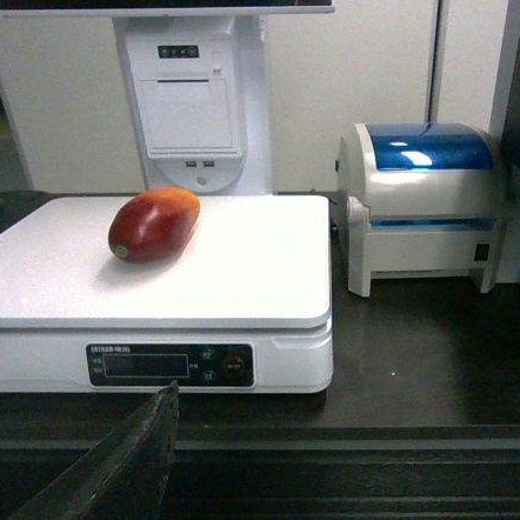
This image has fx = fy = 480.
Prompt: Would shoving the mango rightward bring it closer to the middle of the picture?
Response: Yes.

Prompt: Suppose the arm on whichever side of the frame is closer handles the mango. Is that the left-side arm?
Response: Yes.

